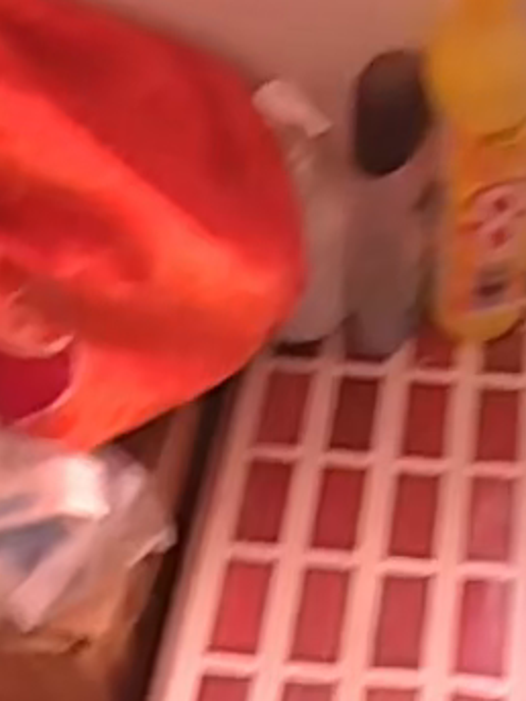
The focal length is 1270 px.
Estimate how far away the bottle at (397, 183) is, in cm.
66.8
